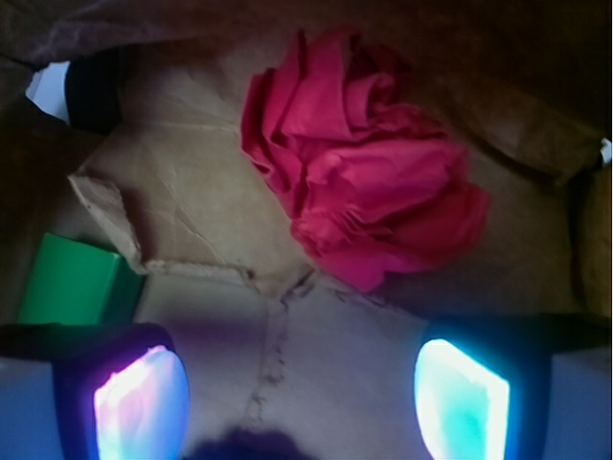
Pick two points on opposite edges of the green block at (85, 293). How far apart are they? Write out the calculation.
Actual size ≈ 3.3 cm
Edge pixels: (30, 277), (134, 307)
Size in the image = √((134 − 30)² + (307 − 277)²) = 108 px
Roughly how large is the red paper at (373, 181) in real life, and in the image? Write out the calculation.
Actual size ≈ 5.6 cm
Edge pixels: (292, 43), (424, 269)
Size in the image = √((424 − 292)² + (269 − 43)²) = 262 px
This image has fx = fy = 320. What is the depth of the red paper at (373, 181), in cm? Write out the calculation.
Distance = focal length × actual size ÷ size in the image = 320 × 5.6 ÷ 262 = 6.8 cm
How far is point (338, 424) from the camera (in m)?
0.086
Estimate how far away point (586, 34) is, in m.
0.060
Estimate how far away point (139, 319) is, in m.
0.097
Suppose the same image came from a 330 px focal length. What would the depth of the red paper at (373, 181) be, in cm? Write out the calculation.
Distance = focal length × actual size ÷ size in the image = 330 × 5.6 ÷ 262 = 7.1 cm
